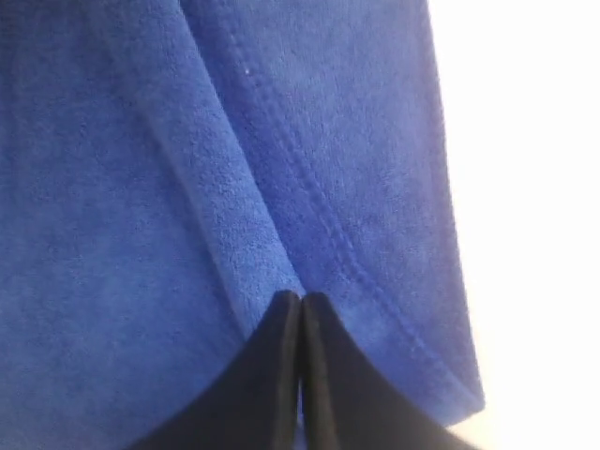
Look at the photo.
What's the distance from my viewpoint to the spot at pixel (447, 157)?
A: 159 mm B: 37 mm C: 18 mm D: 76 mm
A
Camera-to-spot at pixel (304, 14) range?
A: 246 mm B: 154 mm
B
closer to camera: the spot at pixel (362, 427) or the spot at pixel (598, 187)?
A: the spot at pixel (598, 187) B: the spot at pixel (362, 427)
B
